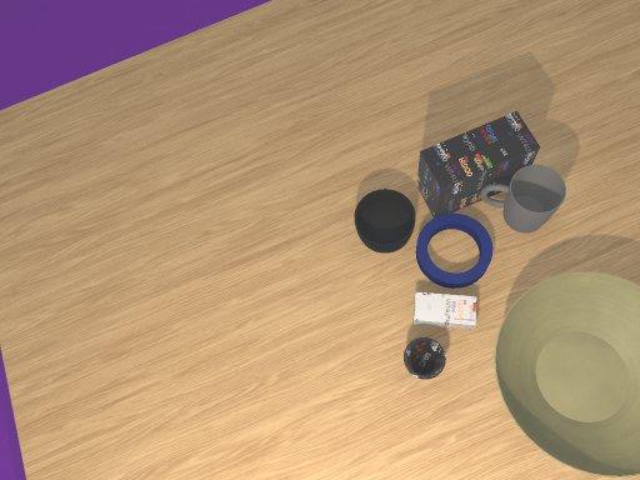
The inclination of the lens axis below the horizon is 68 degrees.
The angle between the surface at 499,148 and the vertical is 90 degrees.
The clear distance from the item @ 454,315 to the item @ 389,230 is 7.1cm.
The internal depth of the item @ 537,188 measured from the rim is 8.3cm.
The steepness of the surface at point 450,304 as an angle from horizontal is 0 degrees.
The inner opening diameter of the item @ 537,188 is 7.0cm.
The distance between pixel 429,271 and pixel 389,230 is 9.0cm.
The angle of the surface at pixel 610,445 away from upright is 48 degrees.
